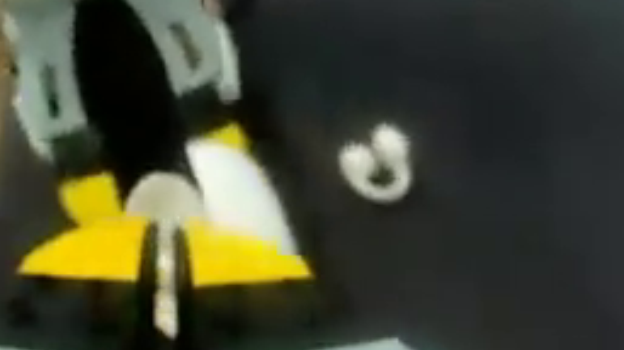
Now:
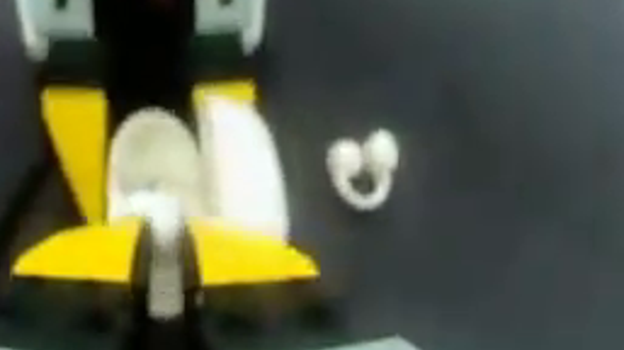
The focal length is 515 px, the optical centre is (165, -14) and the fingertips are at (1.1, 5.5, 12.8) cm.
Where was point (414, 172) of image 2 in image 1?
[434, 154]
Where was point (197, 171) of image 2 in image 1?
[201, 213]
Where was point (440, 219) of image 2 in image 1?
[473, 190]
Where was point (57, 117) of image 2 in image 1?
[75, 203]
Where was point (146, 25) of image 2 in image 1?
[135, 105]
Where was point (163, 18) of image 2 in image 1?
[149, 94]
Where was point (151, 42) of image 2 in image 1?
[143, 118]
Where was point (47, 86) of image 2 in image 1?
[62, 182]
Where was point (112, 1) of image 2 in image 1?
[100, 94]
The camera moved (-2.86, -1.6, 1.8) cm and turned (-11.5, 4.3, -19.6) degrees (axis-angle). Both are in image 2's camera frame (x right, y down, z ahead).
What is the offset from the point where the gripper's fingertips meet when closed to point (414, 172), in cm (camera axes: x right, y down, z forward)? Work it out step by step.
In image 1: (434, 154)
Lens distortion: too large to triangulate
Depth by eye ≈ 19.0 cm
Right of the camera ≈ 10.6 cm
Down from the camera ≈ 7.9 cm
From the fingertips = (right, down, depth) - fingertips = (10.6, 7.9, 19.0) - (1.1, 5.5, 12.8) = (9.5, 2.4, 6.2) cm
Would the fingertips close on that exact spot? no
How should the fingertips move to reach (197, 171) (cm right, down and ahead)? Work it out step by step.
In image 1: (201, 213)
Lens distortion: significant, but it mostly cancels in the depth
Corrected for the turn = (201, 213) rotated by (11.5, -4.3, 19.6) degrees = (105, 93)
Disparity in x = 105 - 197 = -92 px
Pixels from centre = 105 - 165 = -60 px
Depth = (focal length × move right - pixels from centre × move ahead) / disparity = (515 × (-2.86) - (-60) × 1.8) / (-92) = (-1472.9 - (-108)) / (-92) = -1364.9 / (-92) = 14.8 cm
Right of the camera ≈ 1.0 cm
Down from the camera ≈ 5.6 cm
From the fingertips = (right, down, depth) - fingertips = (1.0, 5.6, 14.8) - (1.1, 5.5, 12.8) = (-0.1, 0.1, 2.0) cm
Would the fingertips close on that exact spot? no
